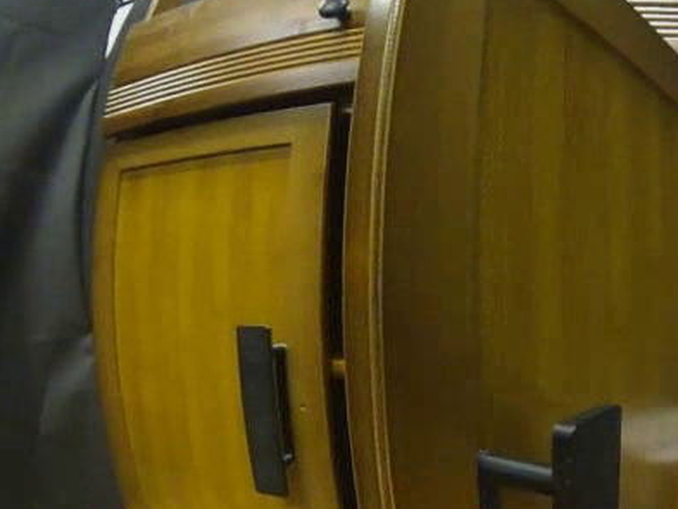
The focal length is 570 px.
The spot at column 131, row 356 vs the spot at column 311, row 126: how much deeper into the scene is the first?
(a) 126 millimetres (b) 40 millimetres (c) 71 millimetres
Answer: (c) 71 millimetres
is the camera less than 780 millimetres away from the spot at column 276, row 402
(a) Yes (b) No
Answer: (a) Yes
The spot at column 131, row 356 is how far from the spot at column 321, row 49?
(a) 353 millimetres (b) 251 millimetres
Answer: (a) 353 millimetres
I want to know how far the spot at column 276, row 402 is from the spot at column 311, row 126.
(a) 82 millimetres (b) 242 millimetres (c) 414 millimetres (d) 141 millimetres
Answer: (b) 242 millimetres
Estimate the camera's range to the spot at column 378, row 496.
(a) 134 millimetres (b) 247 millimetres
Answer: (a) 134 millimetres
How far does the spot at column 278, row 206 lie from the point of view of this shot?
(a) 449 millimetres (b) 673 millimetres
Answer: (a) 449 millimetres
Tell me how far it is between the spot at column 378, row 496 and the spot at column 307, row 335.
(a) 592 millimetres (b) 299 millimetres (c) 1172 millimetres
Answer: (b) 299 millimetres
